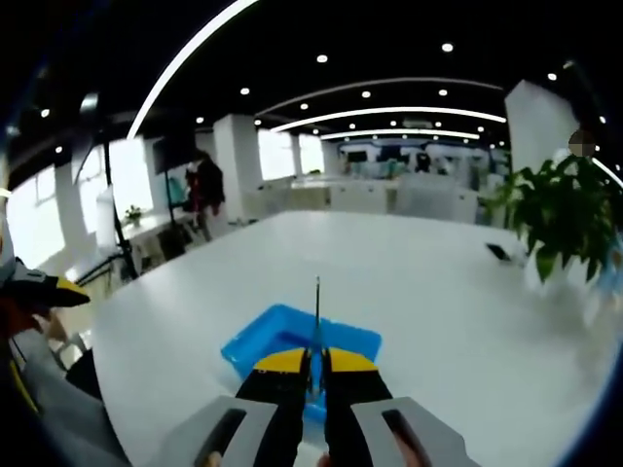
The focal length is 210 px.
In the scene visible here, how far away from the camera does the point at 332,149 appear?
507.0 cm

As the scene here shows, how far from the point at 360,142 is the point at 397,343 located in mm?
5473

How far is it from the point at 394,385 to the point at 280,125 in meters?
5.426

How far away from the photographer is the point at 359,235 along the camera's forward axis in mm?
710

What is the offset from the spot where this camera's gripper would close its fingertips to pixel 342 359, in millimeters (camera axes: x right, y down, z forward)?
(9, -9, -38)

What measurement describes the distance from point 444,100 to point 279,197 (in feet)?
12.578

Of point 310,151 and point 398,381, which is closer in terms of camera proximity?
point 398,381

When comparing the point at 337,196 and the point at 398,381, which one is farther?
the point at 337,196

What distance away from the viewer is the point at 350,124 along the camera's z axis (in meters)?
4.698

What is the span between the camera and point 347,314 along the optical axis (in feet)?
1.136

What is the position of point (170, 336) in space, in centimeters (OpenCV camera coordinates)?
(-27.4, 16.9, 29.8)

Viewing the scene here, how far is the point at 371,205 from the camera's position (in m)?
2.449

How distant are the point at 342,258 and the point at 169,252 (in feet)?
7.939

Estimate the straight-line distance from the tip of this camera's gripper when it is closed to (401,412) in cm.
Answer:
8.4

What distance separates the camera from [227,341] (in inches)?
11.76

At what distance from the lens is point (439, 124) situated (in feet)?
11.871

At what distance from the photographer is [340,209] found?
2.687 meters

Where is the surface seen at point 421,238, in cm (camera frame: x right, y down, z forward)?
(36.3, -3.1, 63.8)

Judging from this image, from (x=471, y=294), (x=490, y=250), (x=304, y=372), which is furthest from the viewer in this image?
(x=490, y=250)

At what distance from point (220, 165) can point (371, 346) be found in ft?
13.425

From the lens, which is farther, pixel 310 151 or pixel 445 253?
pixel 310 151

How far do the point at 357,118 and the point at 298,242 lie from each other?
16.983 ft

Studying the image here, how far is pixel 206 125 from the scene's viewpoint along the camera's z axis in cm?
338.0

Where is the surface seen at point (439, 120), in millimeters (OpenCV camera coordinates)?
(2998, -3068, 3567)

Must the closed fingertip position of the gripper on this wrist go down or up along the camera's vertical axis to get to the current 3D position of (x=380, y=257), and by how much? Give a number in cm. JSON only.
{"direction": "up", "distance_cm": 3.6}

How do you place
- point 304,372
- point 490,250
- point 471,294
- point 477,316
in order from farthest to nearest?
point 490,250 > point 471,294 > point 477,316 > point 304,372

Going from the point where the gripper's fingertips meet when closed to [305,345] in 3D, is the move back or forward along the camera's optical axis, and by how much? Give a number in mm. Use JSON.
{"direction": "forward", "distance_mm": 155}
